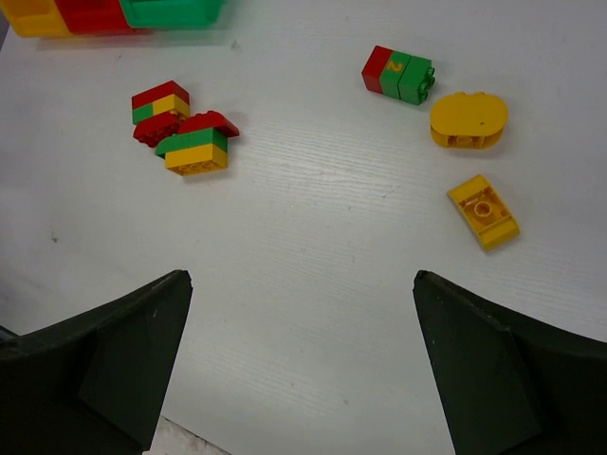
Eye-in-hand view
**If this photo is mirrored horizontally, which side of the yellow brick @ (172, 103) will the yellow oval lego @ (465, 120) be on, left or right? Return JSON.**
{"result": "left"}

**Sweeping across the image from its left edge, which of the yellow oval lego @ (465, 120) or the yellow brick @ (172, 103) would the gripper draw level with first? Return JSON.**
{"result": "the yellow brick"}

